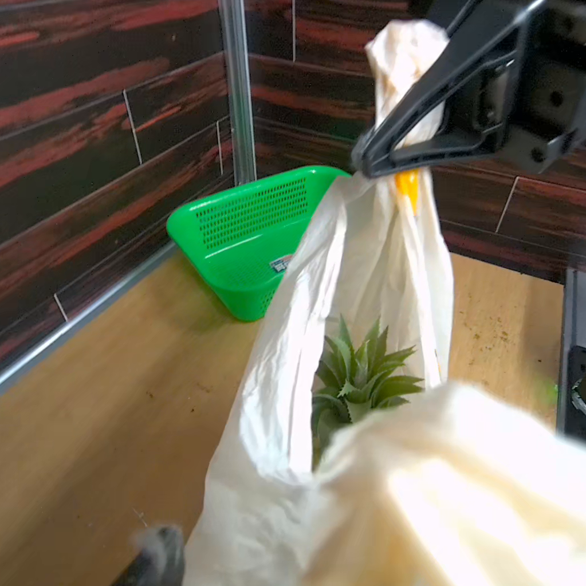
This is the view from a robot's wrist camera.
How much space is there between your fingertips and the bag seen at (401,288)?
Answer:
14.7 cm
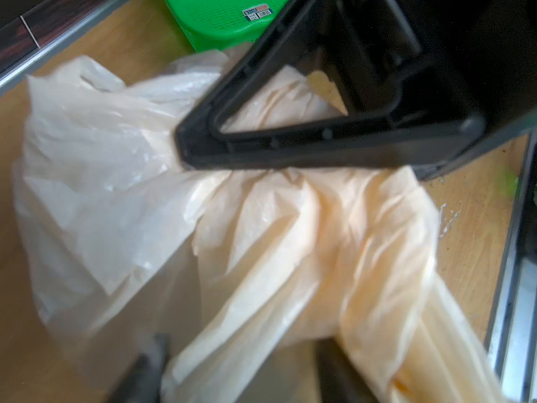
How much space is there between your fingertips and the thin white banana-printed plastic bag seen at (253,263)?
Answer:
3.3 cm
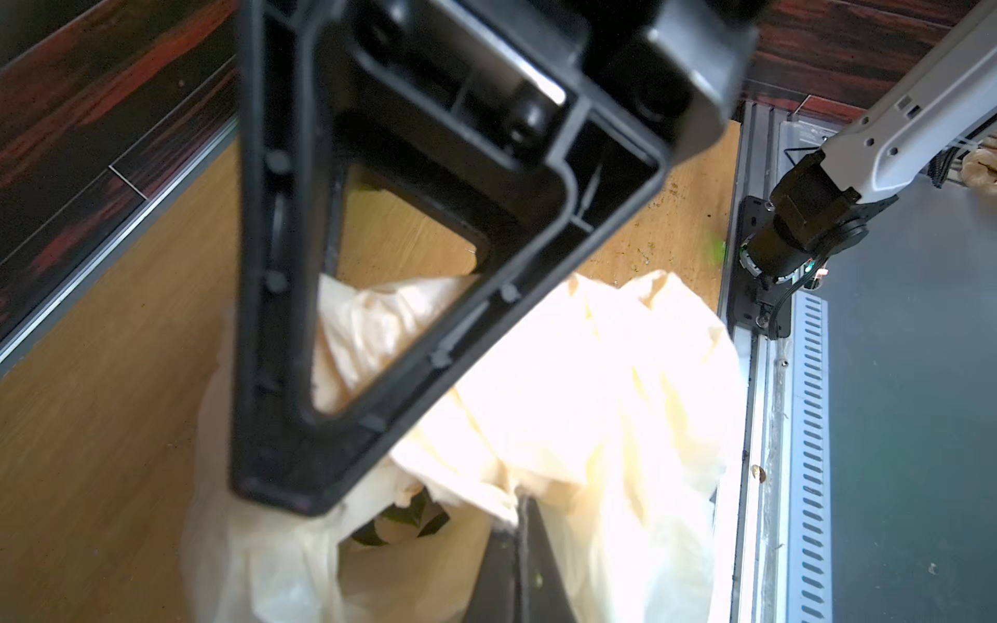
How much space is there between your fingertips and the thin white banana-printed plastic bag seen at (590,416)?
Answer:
3.3 cm
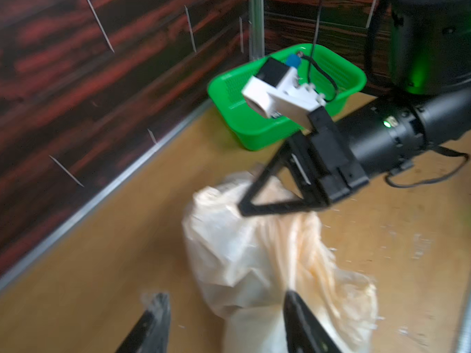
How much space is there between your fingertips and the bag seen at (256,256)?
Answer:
12.3 cm
